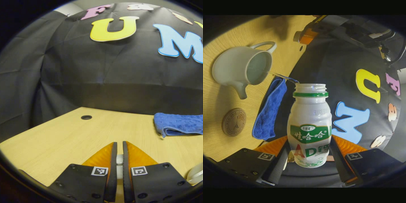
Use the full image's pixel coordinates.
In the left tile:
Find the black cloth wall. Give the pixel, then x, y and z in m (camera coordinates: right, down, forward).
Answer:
(95, 70), at (-0.041, -0.206, 0.495)

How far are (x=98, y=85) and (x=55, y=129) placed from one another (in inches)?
13.73

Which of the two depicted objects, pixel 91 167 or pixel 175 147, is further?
pixel 175 147

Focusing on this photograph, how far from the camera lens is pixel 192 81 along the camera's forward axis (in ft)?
0.901

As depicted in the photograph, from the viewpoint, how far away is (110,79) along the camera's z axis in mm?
473

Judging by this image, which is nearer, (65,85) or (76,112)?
(76,112)

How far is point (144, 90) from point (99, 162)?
427mm

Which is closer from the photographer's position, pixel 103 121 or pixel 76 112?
pixel 103 121

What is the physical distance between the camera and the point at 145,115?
1.425 ft

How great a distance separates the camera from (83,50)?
48.9 centimetres

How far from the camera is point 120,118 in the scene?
16.98 inches

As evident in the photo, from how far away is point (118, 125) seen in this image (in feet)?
1.166

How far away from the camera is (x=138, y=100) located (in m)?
0.441

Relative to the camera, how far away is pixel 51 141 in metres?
0.227

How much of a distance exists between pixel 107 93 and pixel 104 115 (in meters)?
0.144

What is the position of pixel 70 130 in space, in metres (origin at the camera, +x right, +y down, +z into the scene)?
(-0.122, 0.121, 0.309)

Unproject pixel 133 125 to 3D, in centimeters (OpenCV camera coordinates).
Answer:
(13.3, 11.7, 34.1)

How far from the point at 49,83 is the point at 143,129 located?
0.684 metres
